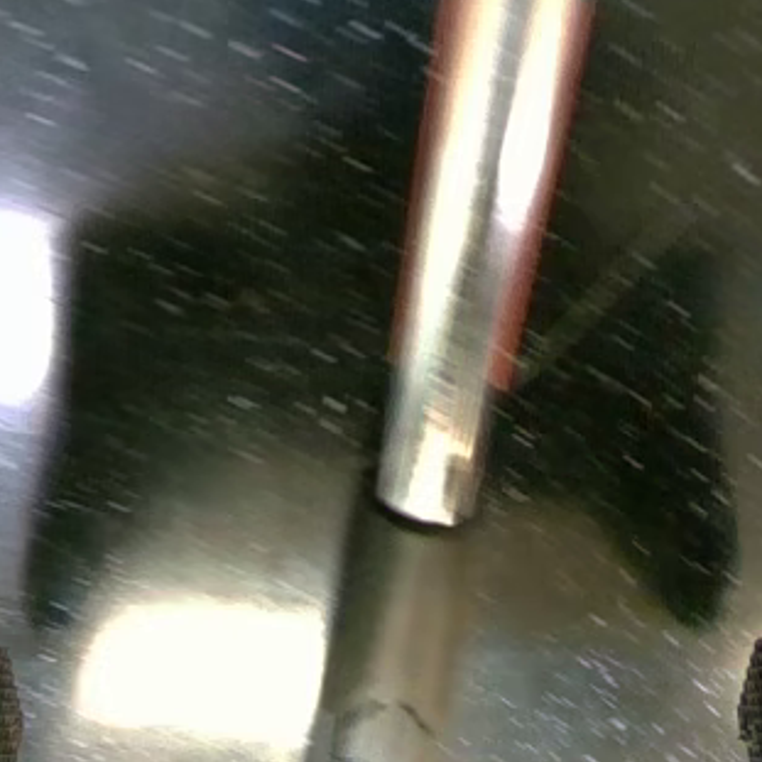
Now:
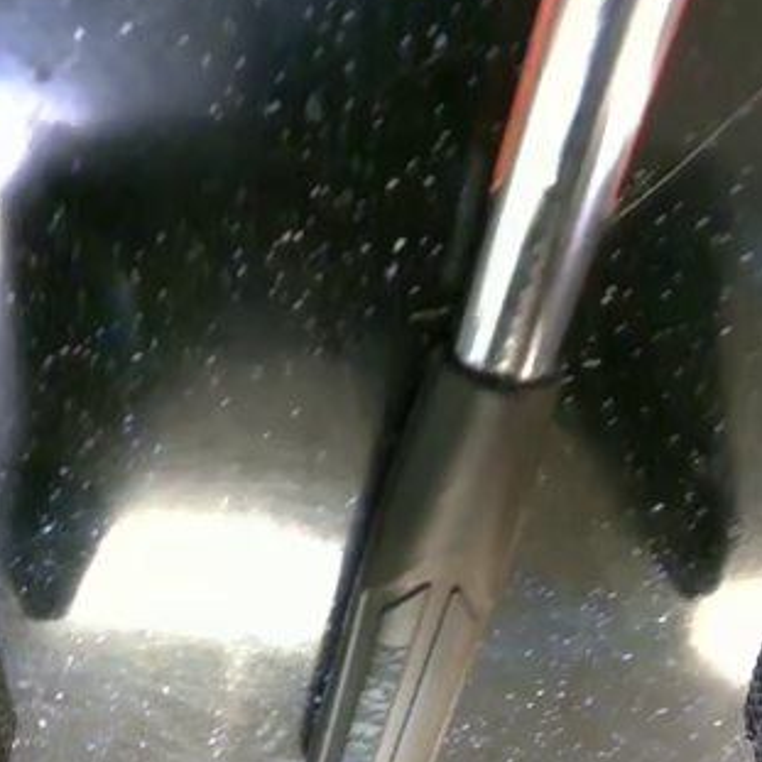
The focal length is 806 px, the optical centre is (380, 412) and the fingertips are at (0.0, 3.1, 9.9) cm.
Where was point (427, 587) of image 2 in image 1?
[381, 707]
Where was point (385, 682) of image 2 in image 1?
out of view
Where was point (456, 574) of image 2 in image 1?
[405, 693]
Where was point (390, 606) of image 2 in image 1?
[349, 725]
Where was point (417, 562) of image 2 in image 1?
[370, 682]
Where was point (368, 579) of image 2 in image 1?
[331, 699]
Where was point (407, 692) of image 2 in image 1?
out of view
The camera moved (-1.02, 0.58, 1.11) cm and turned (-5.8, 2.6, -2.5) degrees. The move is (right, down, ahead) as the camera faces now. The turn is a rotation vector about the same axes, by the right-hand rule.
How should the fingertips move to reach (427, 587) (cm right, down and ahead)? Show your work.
Match in image 1: (381, 707)
Lens distortion: small
Corrected for the turn = (381, 707) rotated by (5.8, -2.6, 2.5) degrees = (334, 617)
Shift in x = 334 - 427 = -93 px
Pixels from centre = 334 - 380 = -46 px
Depth = (focal length · move right - pixels from centre · move ahead) / shift = (806 · (-1.02) - (-46) · 1.11) / (-93) = (-822.12 - (-51.06)) / (-93) = -771.06 / (-93) = 8.3 cm
Right of the camera = (x - centre x) · depth / focal length = (427 - 380) · 8.3 / 806 = 0.5 cm
Down from the camera = (y - centre y) · depth / focal length = (587 - 412) · 8.3 / 806 = 1.8 cm
From the fingertips = (right, down, depth) - fingertips = (0.5, 1.8, 8.3) - (0.0, 3.1, 9.9) = (0.5, -1.3, -1.6) cm
Between the fingers? no
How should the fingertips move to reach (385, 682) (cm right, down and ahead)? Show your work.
Match in image 1: out of view, so can't triangulate
Depth ≈ 9.0 cm
Right of the camera = (x - centre x) · depth / focal length = (385 - 380) · 9.0 / 806 = 0.1 cm
Down from the camera = (y - centre y) · depth / focal length = (682 - 412) · 9.0 / 806 = 3.0 cm
From the fingertips = (right, down, depth) - fingertips = (0.1, 3.0, 9.0) - (0.0, 3.1, 9.9) = (0.1, -0.1, -0.9) cm
Between the fingers? yes
